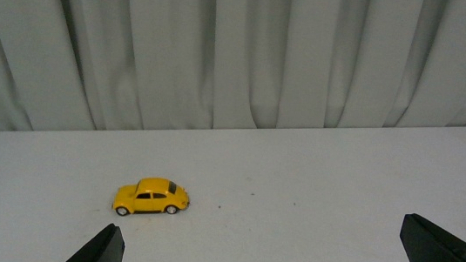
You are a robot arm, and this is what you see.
Prompt: I'm wondering whether the toy at x=153, y=194 is less wide than 2.3 cm. Yes or no?
Response: no

Prompt: What is the longest measurement of the toy at x=153, y=194? (Unit: centimetres) Just the number.
Response: 9.9

Prompt: How far off is the toy at x=153, y=194 from whoever took this picture? (Unit: centimetres) Just the number.
Response: 46.0

